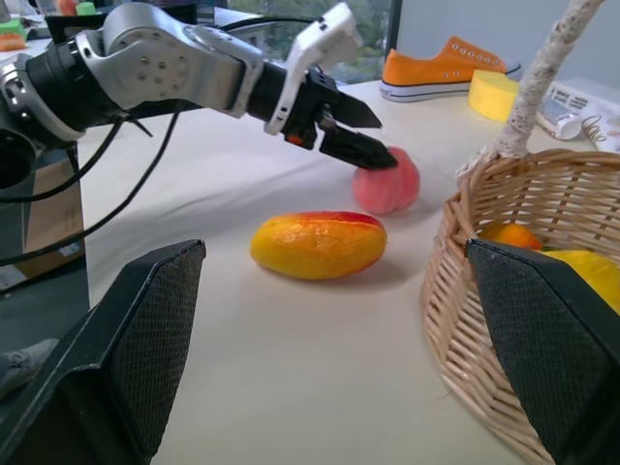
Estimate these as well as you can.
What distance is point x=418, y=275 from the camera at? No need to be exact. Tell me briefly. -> 31 cm.
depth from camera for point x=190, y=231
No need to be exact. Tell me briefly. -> Approximately 36 cm.
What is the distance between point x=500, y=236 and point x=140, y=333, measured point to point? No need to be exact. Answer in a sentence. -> They're about 27 cm apart.
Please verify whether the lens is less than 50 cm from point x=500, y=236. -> Yes.
